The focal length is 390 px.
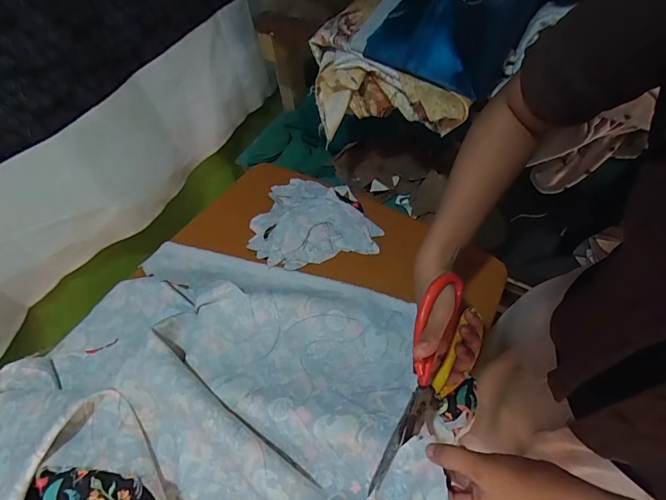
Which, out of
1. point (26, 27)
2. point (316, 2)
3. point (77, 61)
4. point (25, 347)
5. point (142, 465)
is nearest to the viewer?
point (142, 465)

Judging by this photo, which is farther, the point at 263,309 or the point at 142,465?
the point at 263,309

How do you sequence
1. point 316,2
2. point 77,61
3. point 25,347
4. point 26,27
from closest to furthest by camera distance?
1. point 26,27
2. point 77,61
3. point 25,347
4. point 316,2

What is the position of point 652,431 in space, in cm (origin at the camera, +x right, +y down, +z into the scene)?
(19.6, 11.1, 24.2)

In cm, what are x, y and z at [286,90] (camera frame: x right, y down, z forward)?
(-10.2, -35.3, 87.3)

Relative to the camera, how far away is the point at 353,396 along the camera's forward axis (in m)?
0.43

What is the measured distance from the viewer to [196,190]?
2.772 ft

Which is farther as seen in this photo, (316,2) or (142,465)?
(316,2)

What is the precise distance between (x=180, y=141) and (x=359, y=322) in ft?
1.72

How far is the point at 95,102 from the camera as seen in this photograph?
58.7 centimetres

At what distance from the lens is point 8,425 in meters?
0.45

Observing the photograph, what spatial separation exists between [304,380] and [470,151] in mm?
308

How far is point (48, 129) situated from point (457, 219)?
22.08 inches

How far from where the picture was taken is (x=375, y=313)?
518 millimetres

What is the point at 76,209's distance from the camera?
25.22 inches

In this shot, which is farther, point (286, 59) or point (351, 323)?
point (286, 59)

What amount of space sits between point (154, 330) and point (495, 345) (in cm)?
45.3

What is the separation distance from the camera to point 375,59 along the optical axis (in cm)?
52.7

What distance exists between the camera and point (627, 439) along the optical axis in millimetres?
264

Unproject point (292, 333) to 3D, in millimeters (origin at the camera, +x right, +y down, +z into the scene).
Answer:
(-52, 106, 502)

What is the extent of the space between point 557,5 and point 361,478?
1.852 feet

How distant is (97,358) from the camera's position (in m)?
0.52

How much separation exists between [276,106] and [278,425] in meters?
0.74
